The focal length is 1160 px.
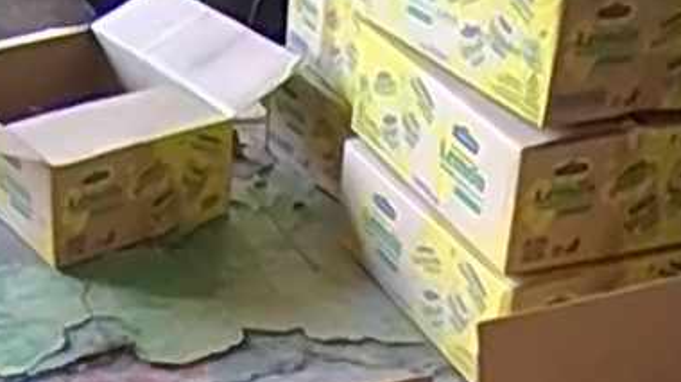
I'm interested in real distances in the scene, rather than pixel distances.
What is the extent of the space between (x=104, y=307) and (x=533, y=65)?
1.696 feet

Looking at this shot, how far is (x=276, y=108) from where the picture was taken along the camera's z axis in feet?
4.808

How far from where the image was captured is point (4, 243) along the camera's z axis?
1.295m

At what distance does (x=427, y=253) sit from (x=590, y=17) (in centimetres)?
32.0

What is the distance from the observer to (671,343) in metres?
0.973

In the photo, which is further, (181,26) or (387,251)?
(181,26)

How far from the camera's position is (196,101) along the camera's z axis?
1.355 meters

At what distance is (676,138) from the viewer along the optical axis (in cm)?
106.9

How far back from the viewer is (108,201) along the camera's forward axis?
4.145 ft

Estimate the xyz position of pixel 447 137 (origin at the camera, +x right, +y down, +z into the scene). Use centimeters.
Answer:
(10.2, -5.1, 111.5)

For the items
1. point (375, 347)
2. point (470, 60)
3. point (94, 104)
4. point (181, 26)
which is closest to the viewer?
point (470, 60)

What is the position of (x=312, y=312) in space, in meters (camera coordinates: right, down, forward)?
(-0.030, 0.129, 1.234)

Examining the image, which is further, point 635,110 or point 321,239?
point 321,239

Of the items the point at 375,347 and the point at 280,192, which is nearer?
the point at 375,347

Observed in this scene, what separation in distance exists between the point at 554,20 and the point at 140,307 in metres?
0.529

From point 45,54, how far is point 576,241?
0.740 meters

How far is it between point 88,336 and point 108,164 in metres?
0.197

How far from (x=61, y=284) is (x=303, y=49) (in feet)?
1.390

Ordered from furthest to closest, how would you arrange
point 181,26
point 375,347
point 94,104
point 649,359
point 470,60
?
point 181,26 → point 94,104 → point 375,347 → point 470,60 → point 649,359

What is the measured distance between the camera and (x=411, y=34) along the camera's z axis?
1172mm

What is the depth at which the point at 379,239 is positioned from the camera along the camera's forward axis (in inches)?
49.75

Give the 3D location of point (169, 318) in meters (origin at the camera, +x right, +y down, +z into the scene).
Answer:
(-0.178, 0.132, 1.201)

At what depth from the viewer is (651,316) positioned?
3.158 feet
